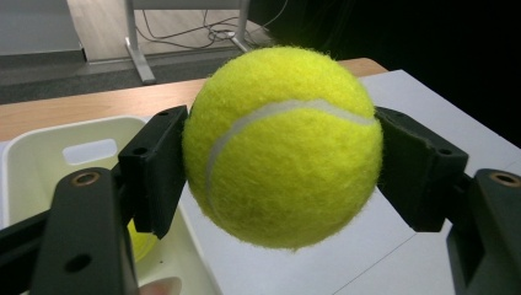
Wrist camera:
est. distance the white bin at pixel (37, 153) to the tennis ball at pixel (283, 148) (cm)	23.8
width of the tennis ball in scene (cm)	6.7
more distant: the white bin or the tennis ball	white bin
